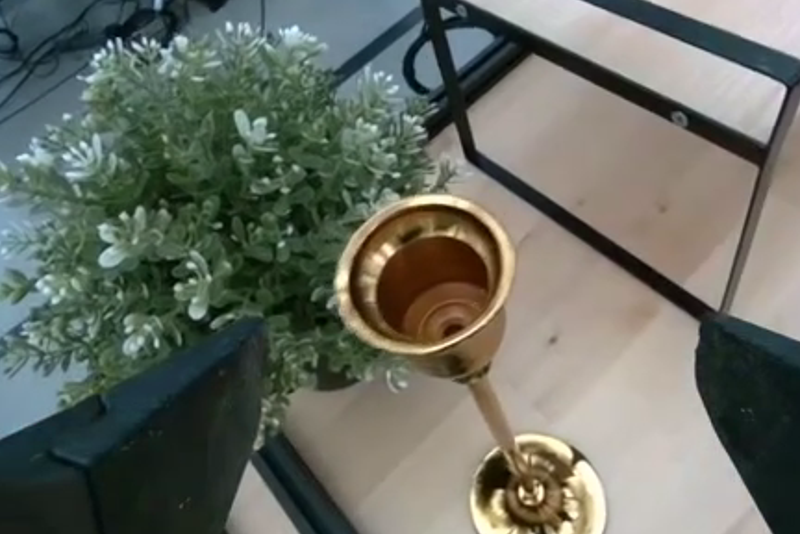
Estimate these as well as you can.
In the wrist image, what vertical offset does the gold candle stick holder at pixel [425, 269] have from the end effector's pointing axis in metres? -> Up 0.005 meters
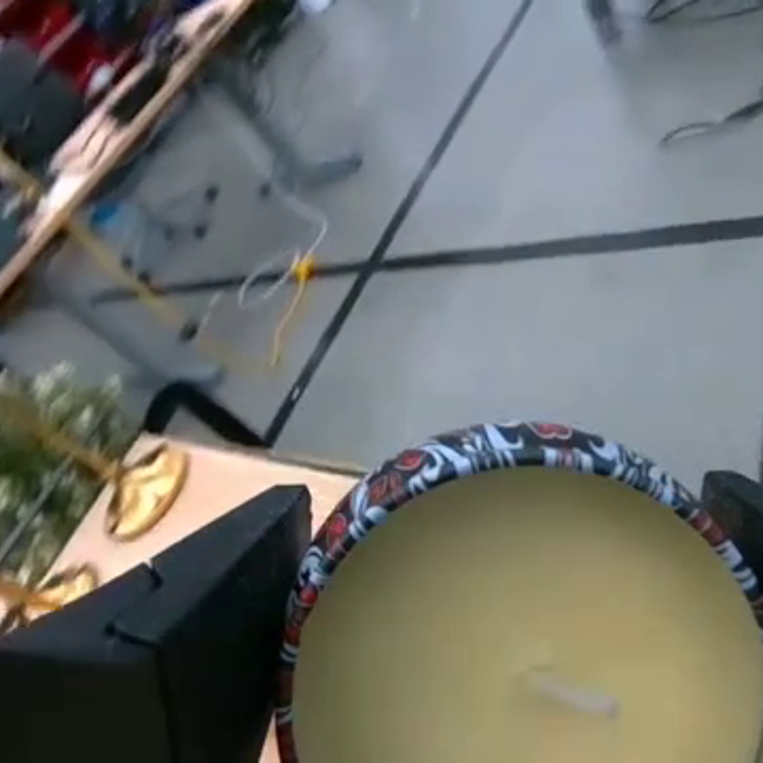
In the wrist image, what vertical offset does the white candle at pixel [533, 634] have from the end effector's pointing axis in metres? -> Down 0.002 meters
